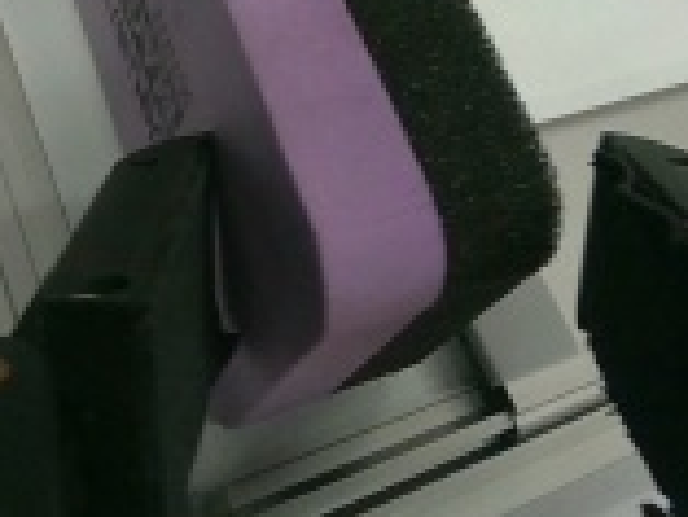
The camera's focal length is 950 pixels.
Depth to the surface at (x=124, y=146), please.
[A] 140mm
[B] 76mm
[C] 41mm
A
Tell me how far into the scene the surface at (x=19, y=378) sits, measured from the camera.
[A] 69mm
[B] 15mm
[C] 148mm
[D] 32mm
A
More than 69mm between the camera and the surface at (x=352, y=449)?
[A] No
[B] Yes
B
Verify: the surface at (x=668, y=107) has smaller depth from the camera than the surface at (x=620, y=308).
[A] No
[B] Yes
A
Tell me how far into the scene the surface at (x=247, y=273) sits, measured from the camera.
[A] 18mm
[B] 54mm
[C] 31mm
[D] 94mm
D
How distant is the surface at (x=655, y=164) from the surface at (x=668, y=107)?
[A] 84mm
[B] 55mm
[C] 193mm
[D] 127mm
A
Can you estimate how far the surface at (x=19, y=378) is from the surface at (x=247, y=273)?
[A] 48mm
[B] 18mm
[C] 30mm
C
